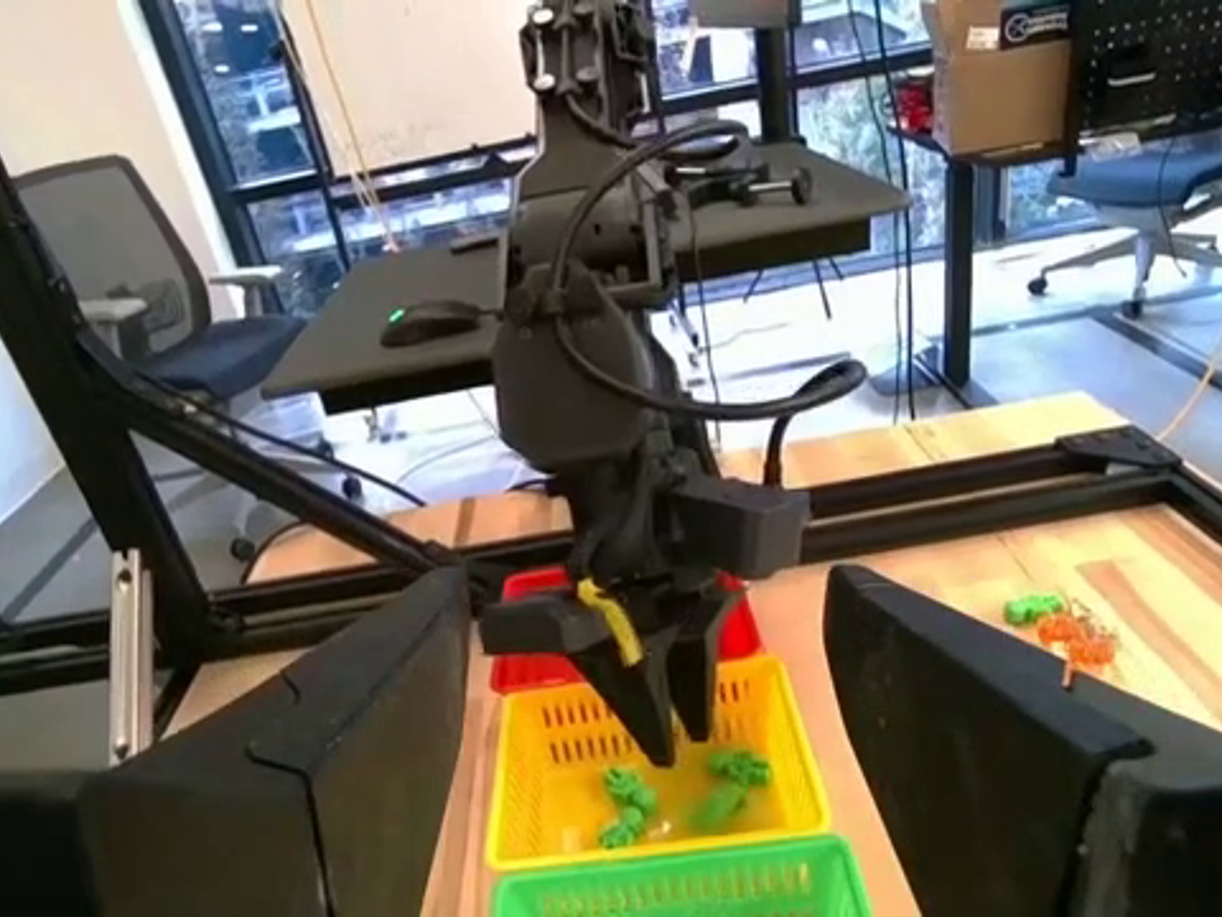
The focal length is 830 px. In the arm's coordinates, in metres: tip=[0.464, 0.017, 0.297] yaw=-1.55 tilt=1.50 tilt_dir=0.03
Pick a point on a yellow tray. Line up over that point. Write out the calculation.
Yellow tray: at (546, 765)
Where the gripper would land: below the picture
Offset right in the picture ~ -0.081 m
Offset up in the picture ~ 0.257 m
Picture right, in the arm's axes = (cos(yaw), sin(yaw)) = (cos(-1.55), sin(-1.55)) = (0.021, -1.000)
Picture up, in the arm's axes = (-sin(yaw), cos(yaw)) = (1.000, 0.021)
Move = offset right * picture right + offset up * picture up = -0.081 * (0.021, -1.000) + 0.257 * (1.000, 0.021) = (0.255, 0.086) m
Goal = tip + move = (0.464, 0.017) + (0.255, 0.086) = (0.719, 0.103) m
Length of the move = sqrt(0.255**2 + 0.086**2) = 0.269 m
Lined up already (within 0.02 m)? 0.269 >= 0.02, so no
